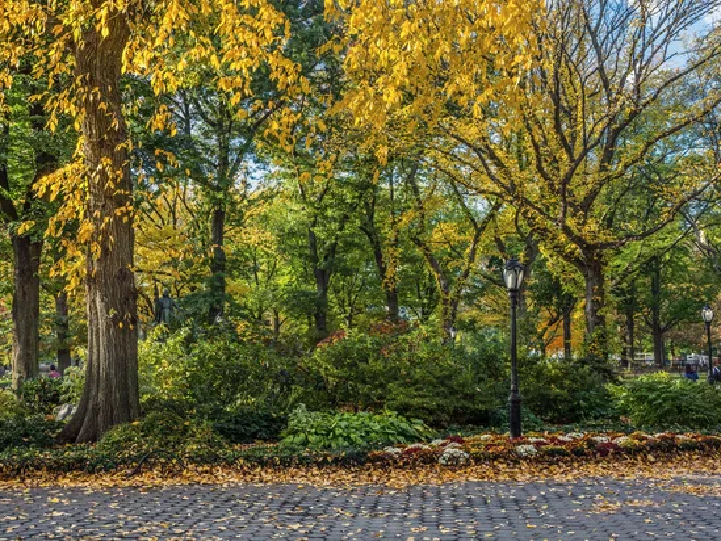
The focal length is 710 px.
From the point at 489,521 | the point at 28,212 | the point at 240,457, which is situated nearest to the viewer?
the point at 489,521

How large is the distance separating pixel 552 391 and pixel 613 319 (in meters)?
24.0

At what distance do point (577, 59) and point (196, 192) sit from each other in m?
11.8

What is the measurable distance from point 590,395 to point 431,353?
357 centimetres

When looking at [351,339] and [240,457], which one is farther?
[351,339]

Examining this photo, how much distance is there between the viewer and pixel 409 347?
47.0 ft

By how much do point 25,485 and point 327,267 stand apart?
60.5ft

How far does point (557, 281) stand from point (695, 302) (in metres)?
12.7

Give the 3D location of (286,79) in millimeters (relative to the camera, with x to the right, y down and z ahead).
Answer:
(-620, -1612, 6026)

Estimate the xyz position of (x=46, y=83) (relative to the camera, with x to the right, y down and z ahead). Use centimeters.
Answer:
(-653, -389, 1488)

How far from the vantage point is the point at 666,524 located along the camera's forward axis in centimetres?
570

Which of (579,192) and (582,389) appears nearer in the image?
(582,389)

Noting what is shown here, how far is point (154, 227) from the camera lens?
24.2 metres

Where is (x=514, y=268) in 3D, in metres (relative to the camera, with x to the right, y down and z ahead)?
(2.42, -0.03, 11.22)

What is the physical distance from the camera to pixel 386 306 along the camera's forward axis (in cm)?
3193

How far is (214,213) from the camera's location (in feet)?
70.7

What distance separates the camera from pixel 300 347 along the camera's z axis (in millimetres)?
14561

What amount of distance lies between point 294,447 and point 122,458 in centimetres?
213

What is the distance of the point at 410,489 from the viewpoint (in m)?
7.45

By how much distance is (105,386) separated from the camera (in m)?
9.99

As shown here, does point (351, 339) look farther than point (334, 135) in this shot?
No

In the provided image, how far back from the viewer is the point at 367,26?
5203 millimetres

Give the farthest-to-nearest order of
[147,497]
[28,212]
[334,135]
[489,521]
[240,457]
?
[334,135]
[28,212]
[240,457]
[147,497]
[489,521]
